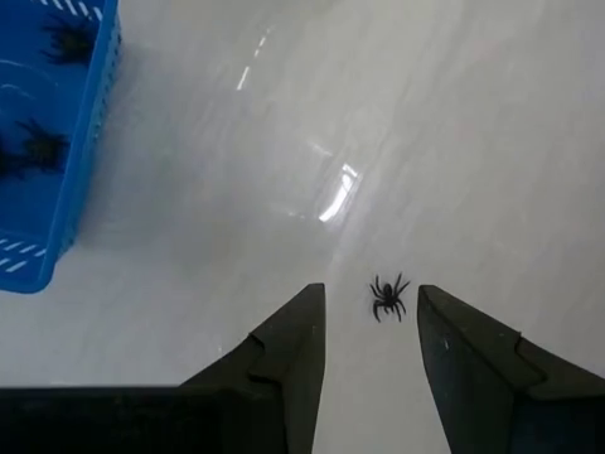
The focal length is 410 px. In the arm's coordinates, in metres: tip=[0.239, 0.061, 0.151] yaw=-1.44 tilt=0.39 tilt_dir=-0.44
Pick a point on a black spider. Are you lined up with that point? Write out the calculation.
Black spider: pixel (388, 299)
Going straight down, the gripper lands at: (300, 256)
Offset right in the image ~ 0.060 m
Offset up in the image ~ -0.031 m
Image right, in the arm's axes = (cos(yaw), sin(yaw)) = (cos(-1.44), sin(-1.44)) = (0.130, -0.991)
Image up, in the arm's axes = (-sin(yaw), cos(yaw)) = (0.991, 0.130)
Move = offset right * image right + offset up * image up = 0.060 * (0.130, -0.991) + (-0.031) * (0.991, 0.130) = (-0.023, -0.063) m
Goal = tip + move = (0.239, 0.061) + (-0.023, -0.063) = (0.216, -0.002) m
Length of the move = sqrt((-0.023)**2 + (-0.063)**2) = 0.067 m
Lined up (within 0.02 m)? 0.067 >= 0.02, so no
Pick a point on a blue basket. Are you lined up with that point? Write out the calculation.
Blue basket: pixel (5, 240)
Going straight down, the gripper lands at: (300, 256)
Offset right in the image ~ -0.161 m
Offset up in the image ~ 0.014 m
Image right, in the arm's axes = (cos(yaw), sin(yaw)) = (cos(-1.44), sin(-1.44)) = (0.130, -0.991)
Image up, in the arm's axes = (-sin(yaw), cos(yaw)) = (0.991, 0.130)
Move = offset right * image right + offset up * image up = -0.161 * (0.130, -0.991) + 0.014 * (0.991, 0.130) = (-0.007, 0.161) m
Goal = tip + move = (0.239, 0.061) + (-0.007, 0.161) = (0.232, 0.222) m
Length of the move = sqrt((-0.007)**2 + 0.161**2) = 0.161 m
Lined up (within 0.02 m)? 0.161 >= 0.02, so no
